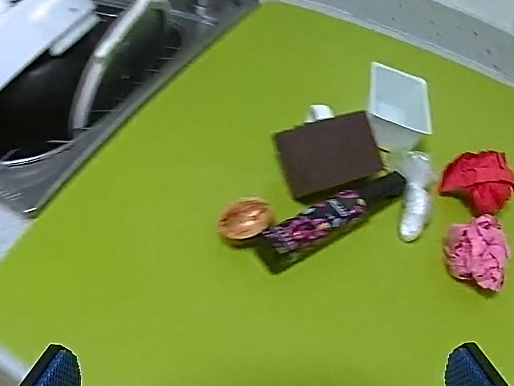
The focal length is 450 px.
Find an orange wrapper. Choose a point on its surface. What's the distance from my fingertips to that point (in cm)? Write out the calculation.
Where the fingertips would meet: pixel (262, 344), depth ≈ 13.1 cm
Orange wrapper: pixel (245, 220), depth ≈ 29.2 cm
Forward = object depth − fingertip depth = 29.2 − 13.1 = 16.1 cm
Right of the fingertips ≈ -1.1 cm
Down from the fingertips ≈ -3.8 cm
Total distance = √(forward² + right² + down²) = √(16.1² + (-1.1)² + (-3.8)²) = 16.6 cm
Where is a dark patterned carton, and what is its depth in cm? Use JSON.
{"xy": [321, 218], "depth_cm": 28.8}
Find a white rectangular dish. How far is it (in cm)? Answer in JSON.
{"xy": [400, 108], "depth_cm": 40.2}
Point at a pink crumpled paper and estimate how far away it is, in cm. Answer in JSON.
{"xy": [478, 252], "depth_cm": 28.1}
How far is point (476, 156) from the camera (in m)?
0.331
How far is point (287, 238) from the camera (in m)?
0.275
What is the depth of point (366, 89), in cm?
42.8
